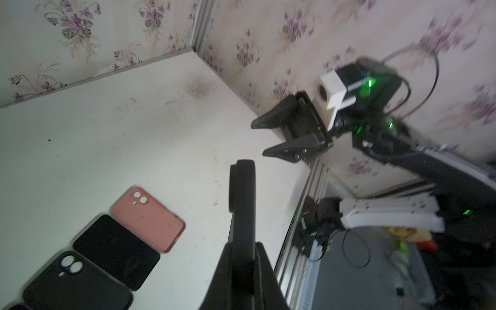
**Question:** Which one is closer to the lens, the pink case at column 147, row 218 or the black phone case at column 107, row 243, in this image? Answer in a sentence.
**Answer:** The black phone case is nearer.

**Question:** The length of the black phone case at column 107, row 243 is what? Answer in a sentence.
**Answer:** I'd guess 145 millimetres.

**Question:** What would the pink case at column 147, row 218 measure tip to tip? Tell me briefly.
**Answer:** Estimated 151 millimetres.

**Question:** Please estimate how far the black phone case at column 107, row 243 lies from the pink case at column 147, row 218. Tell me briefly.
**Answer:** Somewhere around 77 millimetres.

